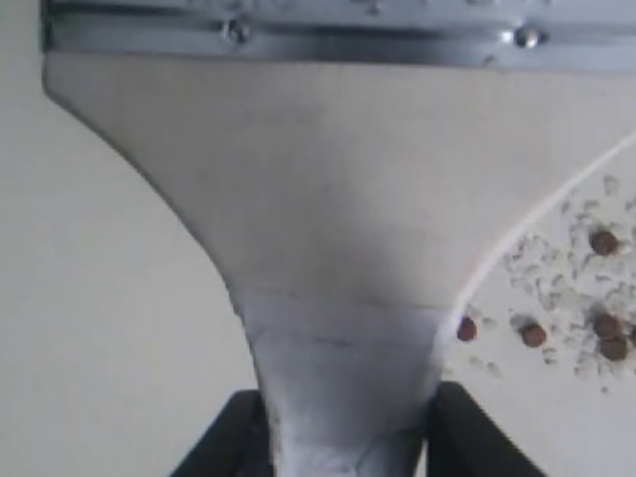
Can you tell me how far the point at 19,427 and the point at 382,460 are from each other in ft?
0.719

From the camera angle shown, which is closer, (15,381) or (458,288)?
(458,288)

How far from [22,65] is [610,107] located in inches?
8.32

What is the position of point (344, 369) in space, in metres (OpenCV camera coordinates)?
(0.004, 0.019, 0.107)

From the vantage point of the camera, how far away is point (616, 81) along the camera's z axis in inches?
3.82

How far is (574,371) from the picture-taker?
240mm

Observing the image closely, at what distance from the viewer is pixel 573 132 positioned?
99 millimetres

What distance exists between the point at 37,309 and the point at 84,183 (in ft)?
0.172

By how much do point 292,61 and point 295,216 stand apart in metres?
0.021

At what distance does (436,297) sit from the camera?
10.4cm

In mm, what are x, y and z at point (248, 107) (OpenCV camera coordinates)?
(-10, -18, 100)

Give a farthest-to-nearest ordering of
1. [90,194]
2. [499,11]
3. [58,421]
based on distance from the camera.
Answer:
[58,421], [90,194], [499,11]

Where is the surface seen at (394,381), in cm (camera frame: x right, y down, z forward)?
(1.1, 2.1, 10.7)

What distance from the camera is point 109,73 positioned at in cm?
10.1

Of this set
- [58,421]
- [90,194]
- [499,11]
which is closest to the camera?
[499,11]

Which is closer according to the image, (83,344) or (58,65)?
(58,65)

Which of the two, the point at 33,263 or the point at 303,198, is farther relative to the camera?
the point at 33,263

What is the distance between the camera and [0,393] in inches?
11.17

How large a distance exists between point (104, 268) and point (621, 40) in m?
0.208

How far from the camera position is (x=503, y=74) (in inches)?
3.83

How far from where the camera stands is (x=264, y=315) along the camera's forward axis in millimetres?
106

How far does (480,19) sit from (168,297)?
0.620 ft

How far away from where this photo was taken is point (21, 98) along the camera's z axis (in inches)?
10.00
